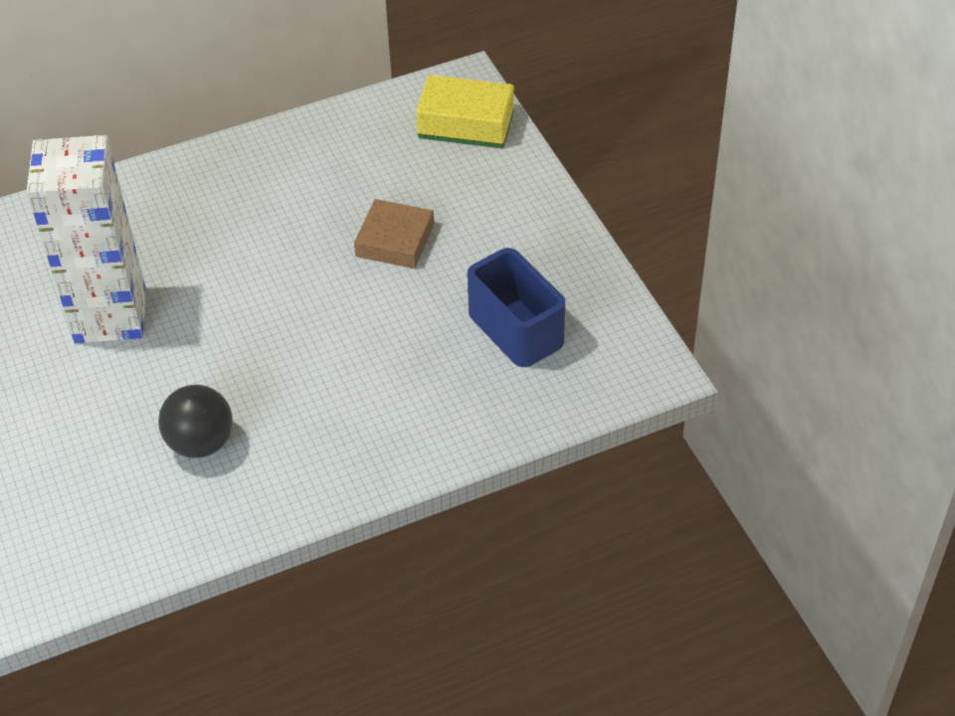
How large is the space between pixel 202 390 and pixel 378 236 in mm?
274

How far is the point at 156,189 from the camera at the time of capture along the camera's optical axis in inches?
69.19

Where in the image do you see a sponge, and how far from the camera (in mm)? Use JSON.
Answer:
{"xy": [465, 111], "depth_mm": 1766}

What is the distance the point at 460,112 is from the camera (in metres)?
1.766

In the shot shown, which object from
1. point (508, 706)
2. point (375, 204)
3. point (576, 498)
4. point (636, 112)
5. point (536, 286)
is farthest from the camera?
point (636, 112)

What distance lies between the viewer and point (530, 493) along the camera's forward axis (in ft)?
8.608

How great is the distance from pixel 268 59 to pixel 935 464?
1.008 metres

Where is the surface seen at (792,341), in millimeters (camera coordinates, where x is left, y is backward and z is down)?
(-411, -2190, -21)

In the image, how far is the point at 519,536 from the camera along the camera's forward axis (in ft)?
8.442

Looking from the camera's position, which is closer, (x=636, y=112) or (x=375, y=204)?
(x=375, y=204)

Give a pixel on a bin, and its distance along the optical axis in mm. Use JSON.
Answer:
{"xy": [516, 306], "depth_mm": 1639}

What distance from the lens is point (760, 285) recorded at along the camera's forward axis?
7.301 feet

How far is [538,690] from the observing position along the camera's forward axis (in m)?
2.405

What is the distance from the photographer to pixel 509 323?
61.42 inches

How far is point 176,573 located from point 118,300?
0.283 metres

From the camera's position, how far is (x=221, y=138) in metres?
1.805

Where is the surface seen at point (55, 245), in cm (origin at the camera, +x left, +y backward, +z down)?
(38.2, -151.8, -10.2)

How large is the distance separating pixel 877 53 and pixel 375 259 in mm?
573

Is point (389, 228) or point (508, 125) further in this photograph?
point (508, 125)
